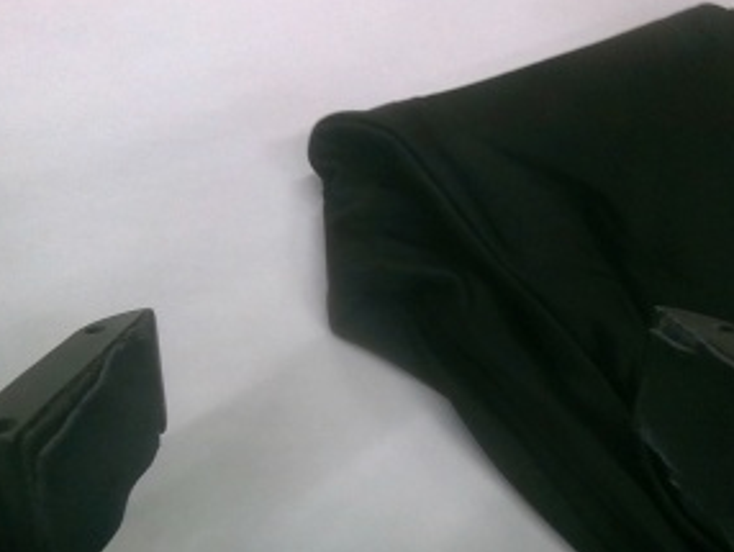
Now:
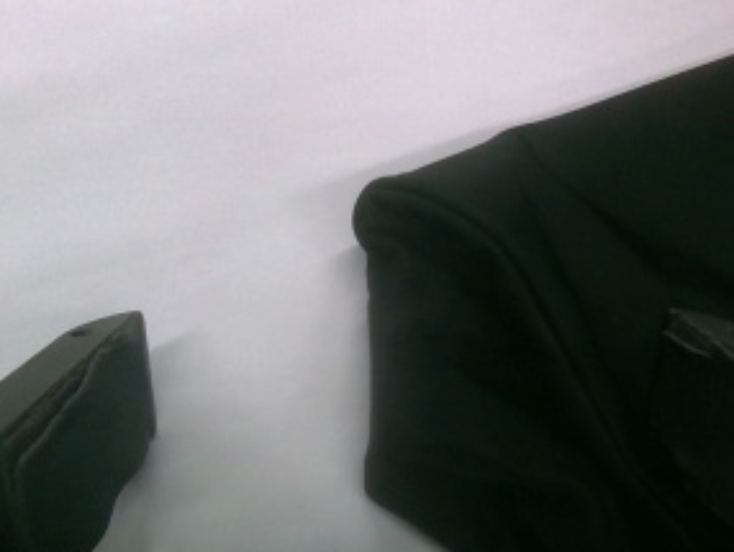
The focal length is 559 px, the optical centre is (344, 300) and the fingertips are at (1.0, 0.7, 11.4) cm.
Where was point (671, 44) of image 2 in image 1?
[540, 43]
